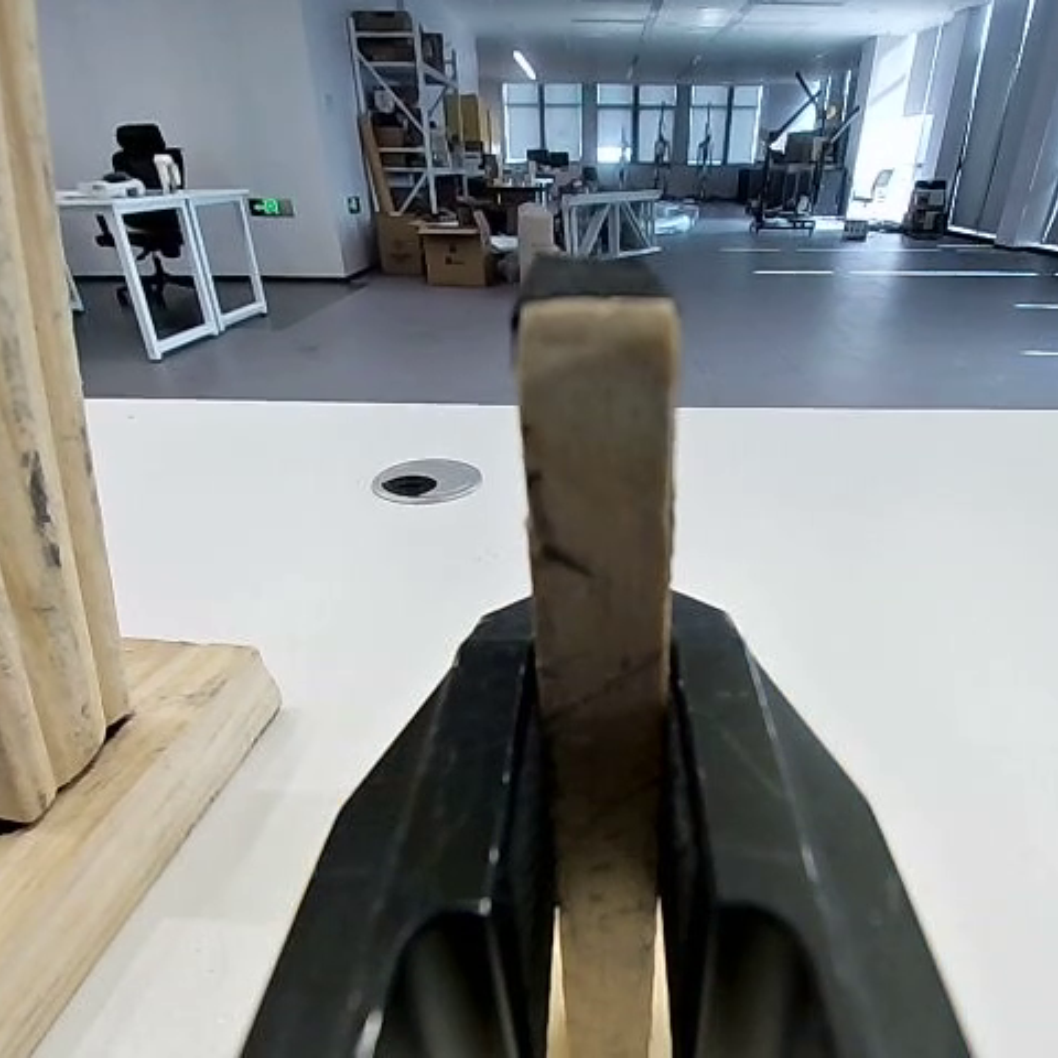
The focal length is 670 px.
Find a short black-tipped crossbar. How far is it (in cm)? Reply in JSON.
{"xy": [600, 505], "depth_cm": 5.9}
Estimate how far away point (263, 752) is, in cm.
19.0
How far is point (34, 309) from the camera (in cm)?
11.8
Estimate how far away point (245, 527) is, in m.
0.30
